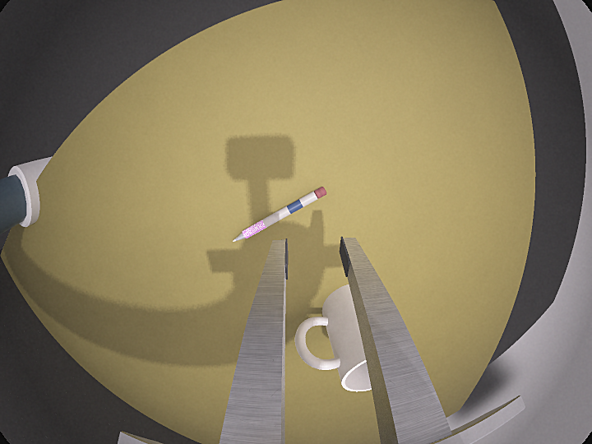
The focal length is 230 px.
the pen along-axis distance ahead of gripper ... 0.072 m
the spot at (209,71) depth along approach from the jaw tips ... 0.100 m
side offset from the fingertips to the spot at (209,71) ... 0.081 m left
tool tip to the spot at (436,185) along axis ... 0.096 m
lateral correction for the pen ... 0.020 m left
